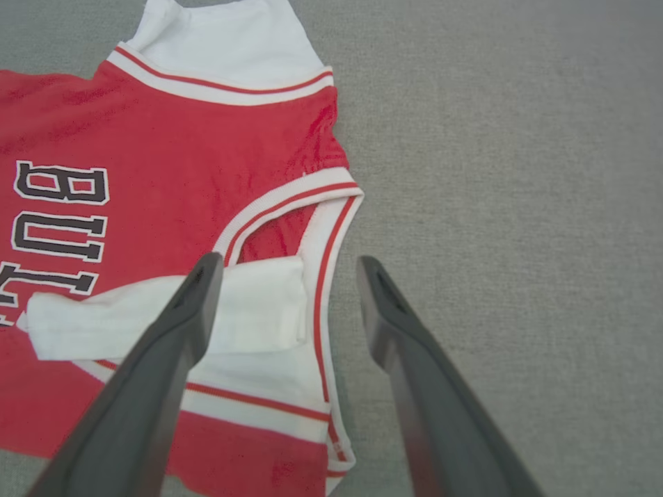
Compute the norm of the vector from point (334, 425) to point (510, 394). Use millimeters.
Approximately 88 millimeters.
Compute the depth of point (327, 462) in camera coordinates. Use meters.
Approximately 0.144 meters.
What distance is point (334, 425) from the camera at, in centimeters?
Approximately 15.9 centimeters.
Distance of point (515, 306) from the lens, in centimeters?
Approximately 18.7 centimeters.
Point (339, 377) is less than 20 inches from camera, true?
Yes.
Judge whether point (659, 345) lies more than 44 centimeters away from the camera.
No.
